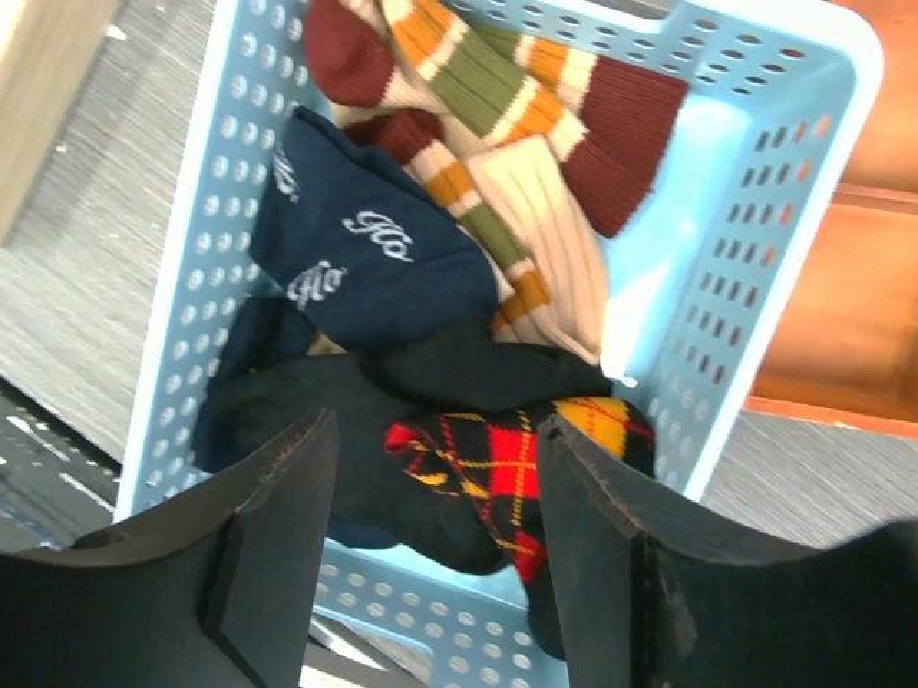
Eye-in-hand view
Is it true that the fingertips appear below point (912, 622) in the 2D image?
no
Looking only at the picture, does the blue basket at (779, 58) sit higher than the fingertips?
yes
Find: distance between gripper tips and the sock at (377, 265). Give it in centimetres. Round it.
13 cm
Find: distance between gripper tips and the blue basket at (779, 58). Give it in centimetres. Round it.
18 cm
